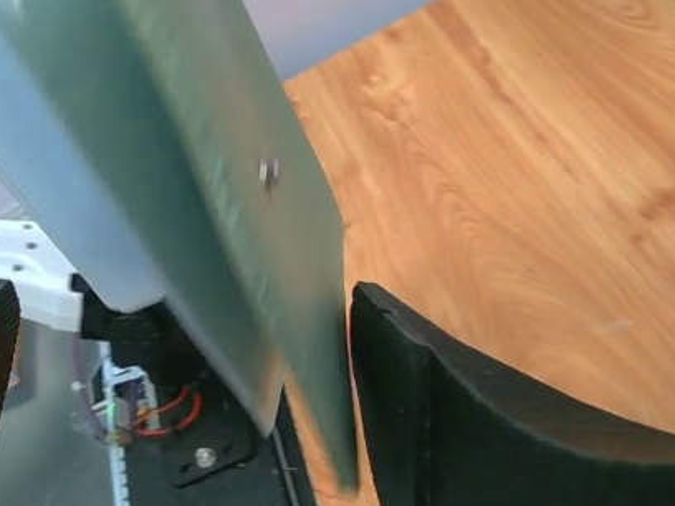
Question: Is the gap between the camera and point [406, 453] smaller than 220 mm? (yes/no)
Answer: Yes.

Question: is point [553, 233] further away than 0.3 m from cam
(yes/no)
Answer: Yes.

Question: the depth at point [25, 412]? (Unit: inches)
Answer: 23.6

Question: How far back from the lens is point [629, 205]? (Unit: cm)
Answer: 51.6

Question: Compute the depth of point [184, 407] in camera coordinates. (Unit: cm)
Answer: 53.6

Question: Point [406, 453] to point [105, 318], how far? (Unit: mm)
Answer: 374

